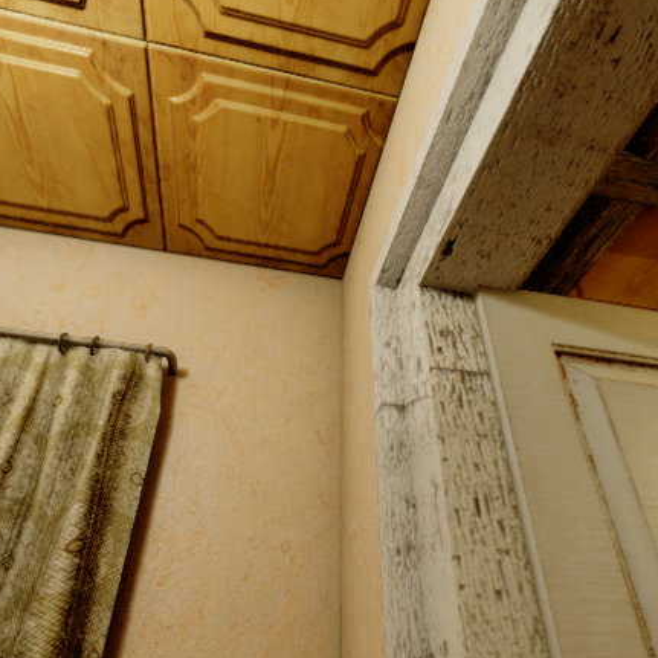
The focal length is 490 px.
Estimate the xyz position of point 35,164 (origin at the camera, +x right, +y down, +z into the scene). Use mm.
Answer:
(-1045, -586, 1797)

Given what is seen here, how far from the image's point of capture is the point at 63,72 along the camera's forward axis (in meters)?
1.54

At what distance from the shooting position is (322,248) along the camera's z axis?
2075 mm

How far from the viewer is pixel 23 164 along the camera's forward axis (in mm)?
1798

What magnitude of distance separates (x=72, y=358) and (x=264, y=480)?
739 millimetres

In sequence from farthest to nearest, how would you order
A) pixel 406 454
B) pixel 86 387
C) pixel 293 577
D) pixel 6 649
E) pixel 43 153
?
pixel 43 153 > pixel 86 387 > pixel 293 577 > pixel 6 649 > pixel 406 454

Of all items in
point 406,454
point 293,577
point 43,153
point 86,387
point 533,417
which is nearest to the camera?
point 533,417

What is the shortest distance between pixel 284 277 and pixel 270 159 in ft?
1.80

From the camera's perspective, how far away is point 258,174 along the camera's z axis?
5.93ft

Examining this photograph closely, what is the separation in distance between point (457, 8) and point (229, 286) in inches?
51.3

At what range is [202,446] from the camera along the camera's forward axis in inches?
63.7

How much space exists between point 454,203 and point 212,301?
1.29 m

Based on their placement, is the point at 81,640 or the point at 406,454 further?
the point at 81,640

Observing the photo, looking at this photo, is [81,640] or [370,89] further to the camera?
[370,89]

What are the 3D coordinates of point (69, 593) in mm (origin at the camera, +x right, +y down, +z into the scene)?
(-624, 638, 1174)

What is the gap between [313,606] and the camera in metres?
1.39

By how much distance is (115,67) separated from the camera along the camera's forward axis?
153cm

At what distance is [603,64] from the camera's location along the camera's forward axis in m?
0.71

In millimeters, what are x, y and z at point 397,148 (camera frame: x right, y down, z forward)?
(211, -545, 1498)

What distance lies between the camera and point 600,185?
166cm

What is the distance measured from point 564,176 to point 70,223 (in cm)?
185

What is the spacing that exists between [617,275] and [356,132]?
136cm

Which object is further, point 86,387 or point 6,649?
point 86,387
